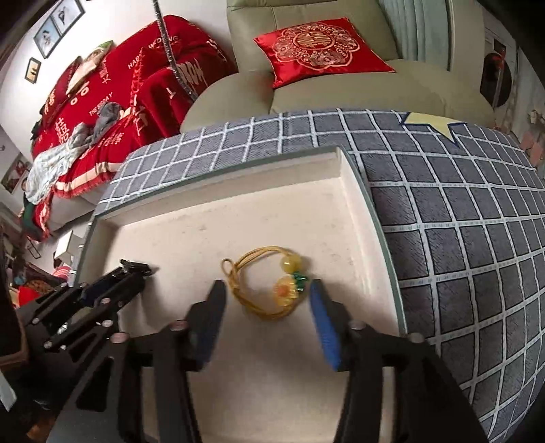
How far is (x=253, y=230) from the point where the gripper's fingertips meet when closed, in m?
0.05

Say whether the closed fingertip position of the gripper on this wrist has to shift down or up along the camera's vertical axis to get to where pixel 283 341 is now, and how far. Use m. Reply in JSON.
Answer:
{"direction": "down", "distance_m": 0.031}

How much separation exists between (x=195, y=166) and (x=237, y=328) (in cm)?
19.6

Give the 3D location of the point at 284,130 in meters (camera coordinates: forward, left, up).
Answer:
(0.231, -0.021, 0.123)

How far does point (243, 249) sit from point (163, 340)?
0.326ft

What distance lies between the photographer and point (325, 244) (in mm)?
145

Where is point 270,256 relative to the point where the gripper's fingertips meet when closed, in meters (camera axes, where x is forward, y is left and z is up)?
(0.021, -0.001, 0.019)

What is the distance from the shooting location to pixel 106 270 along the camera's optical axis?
0.19 m

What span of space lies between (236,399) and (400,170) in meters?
0.23

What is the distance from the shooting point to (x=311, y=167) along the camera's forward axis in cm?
16.2

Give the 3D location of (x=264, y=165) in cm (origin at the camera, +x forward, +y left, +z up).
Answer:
(16.1, 0.2, 5.3)

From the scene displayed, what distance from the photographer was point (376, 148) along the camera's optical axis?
0.594 feet

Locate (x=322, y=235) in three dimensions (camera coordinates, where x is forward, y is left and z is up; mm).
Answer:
(148, -40, -2)

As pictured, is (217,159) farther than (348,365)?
Yes

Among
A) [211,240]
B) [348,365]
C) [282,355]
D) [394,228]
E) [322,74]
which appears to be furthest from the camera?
[322,74]

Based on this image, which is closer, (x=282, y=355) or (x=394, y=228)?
(x=282, y=355)

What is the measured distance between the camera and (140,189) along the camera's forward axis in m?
0.25

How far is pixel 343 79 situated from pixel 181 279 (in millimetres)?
625

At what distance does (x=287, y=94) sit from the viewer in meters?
0.49

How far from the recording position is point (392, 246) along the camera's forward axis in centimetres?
13.1

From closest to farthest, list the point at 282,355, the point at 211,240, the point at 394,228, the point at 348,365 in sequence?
the point at 348,365 < the point at 282,355 < the point at 394,228 < the point at 211,240

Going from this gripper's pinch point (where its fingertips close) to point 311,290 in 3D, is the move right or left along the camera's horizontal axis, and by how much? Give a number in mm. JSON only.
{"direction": "right", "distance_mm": 23}

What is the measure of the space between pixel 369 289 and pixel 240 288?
3.42 inches

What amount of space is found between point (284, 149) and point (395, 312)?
186 millimetres

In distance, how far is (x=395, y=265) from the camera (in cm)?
12.4

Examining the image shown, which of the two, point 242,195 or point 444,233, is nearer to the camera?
point 444,233

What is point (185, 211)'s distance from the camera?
19.6 centimetres
